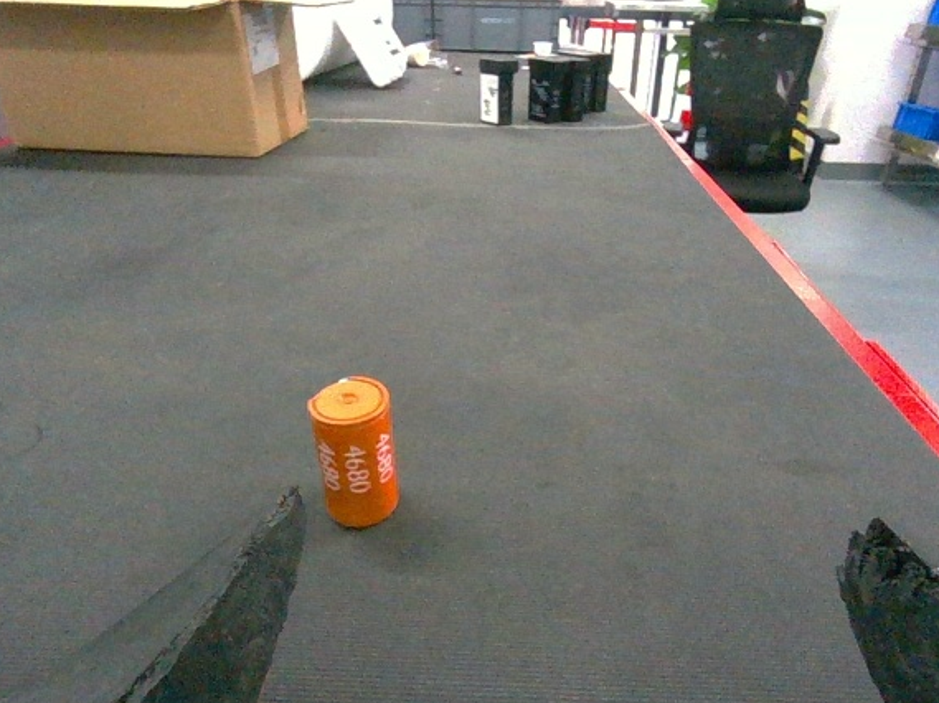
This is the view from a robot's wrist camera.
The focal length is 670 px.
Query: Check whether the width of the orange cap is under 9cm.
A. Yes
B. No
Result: A
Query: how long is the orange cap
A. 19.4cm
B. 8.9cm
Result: B
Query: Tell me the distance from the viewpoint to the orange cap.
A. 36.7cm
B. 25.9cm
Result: A
